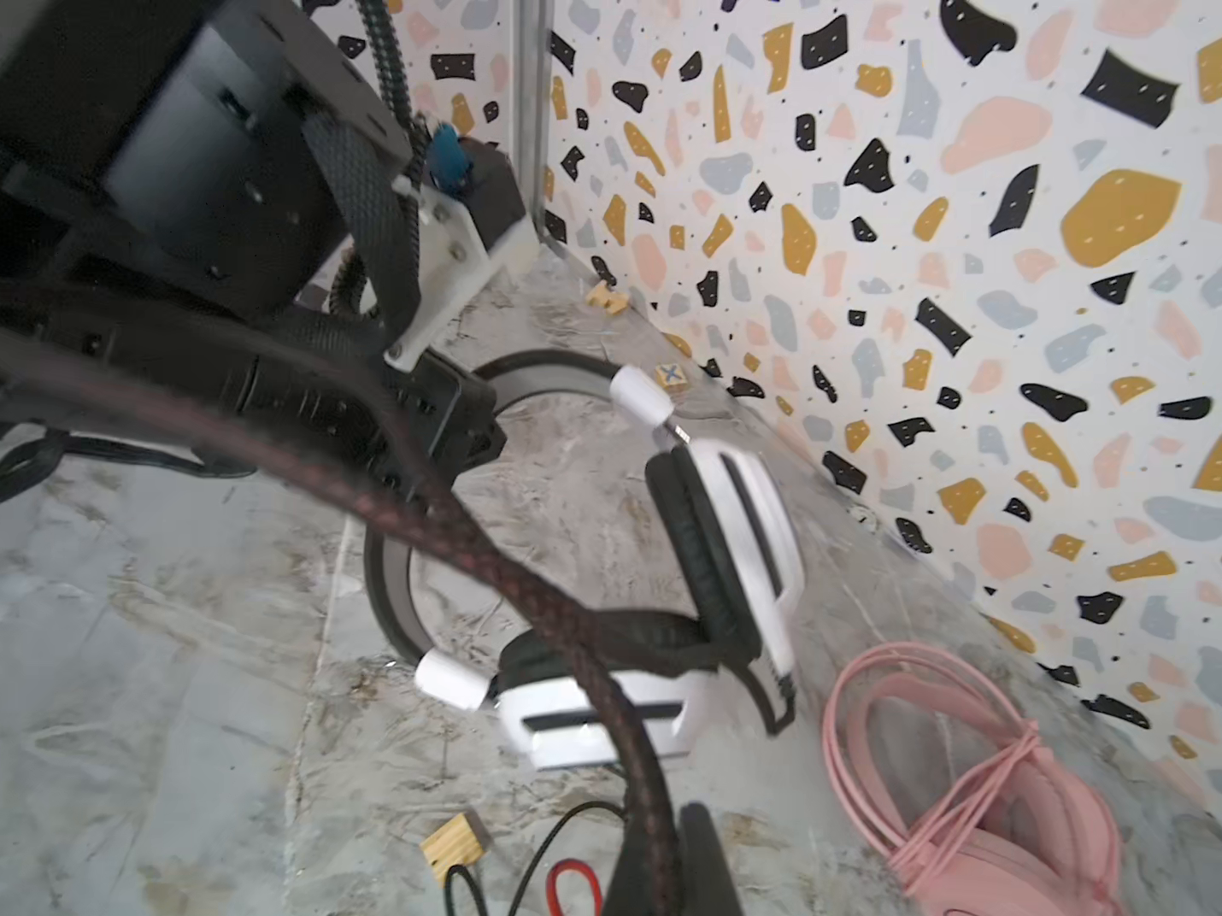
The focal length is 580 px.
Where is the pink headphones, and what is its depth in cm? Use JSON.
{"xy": [1021, 909], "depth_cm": 36.7}
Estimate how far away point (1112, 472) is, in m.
0.48
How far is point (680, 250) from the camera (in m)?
0.67
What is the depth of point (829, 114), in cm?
48.9
